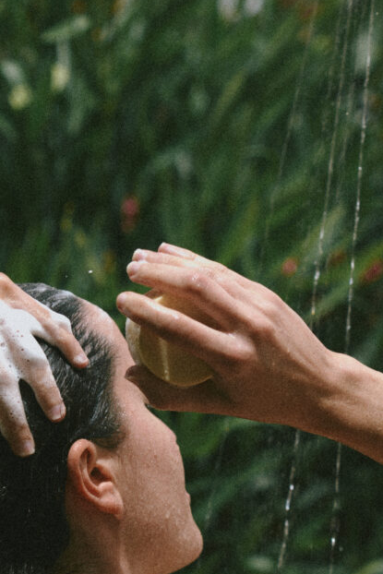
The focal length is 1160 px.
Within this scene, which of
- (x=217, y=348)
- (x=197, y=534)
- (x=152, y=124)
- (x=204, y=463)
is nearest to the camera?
(x=217, y=348)

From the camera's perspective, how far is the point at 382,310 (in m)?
2.54

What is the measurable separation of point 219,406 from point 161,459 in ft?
0.50

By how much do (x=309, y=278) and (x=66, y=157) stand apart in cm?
62

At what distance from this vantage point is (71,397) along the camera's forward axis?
44.8 inches

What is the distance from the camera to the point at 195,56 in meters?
2.73

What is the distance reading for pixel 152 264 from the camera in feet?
3.37

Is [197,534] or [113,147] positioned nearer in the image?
[197,534]

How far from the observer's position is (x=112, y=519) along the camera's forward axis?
1154 mm

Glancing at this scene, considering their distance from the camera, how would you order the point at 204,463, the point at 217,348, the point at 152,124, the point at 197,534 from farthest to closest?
the point at 152,124
the point at 204,463
the point at 197,534
the point at 217,348

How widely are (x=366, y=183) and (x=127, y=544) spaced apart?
1665 millimetres

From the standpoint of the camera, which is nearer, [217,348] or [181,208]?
[217,348]

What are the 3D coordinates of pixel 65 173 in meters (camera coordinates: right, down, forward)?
(-0.28, -0.25, 2.56)

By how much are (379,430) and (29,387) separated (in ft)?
1.09

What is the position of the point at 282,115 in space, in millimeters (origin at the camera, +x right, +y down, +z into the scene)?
(213, -401, 2763)

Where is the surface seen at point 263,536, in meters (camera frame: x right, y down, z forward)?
(0.14, 0.50, 2.32)

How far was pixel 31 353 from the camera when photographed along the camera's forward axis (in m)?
1.07

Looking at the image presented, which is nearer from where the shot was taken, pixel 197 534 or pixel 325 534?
pixel 197 534

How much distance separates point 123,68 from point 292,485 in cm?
98

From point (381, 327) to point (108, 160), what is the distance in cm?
70

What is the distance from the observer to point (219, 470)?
2.26 meters

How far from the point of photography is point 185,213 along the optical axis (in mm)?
2348

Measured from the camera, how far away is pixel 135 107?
2597 millimetres
